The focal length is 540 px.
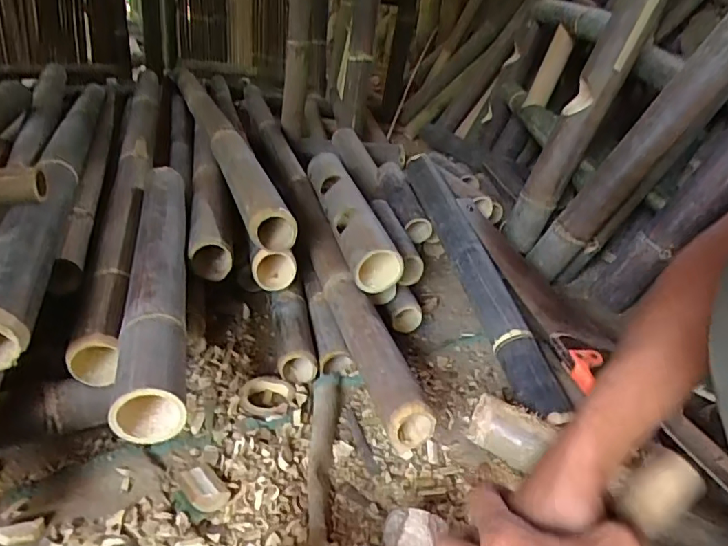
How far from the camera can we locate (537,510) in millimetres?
346

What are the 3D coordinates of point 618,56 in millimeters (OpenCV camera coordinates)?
(431, -367, 908)

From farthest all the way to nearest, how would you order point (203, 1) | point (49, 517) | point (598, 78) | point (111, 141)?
1. point (203, 1)
2. point (111, 141)
3. point (598, 78)
4. point (49, 517)

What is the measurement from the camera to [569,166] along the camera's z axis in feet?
3.40

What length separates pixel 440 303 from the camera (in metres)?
1.01

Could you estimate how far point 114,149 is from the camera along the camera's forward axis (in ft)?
3.94

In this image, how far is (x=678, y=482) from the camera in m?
0.36

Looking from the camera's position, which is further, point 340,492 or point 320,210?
point 320,210

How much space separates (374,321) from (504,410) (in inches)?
7.99

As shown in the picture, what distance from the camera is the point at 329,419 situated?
686mm

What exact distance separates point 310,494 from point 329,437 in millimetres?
82

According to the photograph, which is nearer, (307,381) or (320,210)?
(307,381)

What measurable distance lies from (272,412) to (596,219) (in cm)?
67.0

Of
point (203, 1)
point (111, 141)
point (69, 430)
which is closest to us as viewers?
point (69, 430)

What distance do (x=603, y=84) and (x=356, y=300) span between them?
1.934ft

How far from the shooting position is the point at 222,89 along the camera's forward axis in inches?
76.16

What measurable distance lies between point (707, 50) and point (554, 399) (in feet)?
1.95

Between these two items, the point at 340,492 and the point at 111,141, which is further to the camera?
the point at 111,141

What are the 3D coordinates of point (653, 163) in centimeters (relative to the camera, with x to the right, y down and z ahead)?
(50.3, -19.1, 93.1)

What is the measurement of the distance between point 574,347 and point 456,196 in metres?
0.41

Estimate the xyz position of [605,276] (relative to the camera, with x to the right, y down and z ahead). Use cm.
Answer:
(46.3, 0.7, 102.7)

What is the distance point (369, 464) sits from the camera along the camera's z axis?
0.65 metres

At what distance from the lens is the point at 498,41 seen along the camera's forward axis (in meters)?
1.83
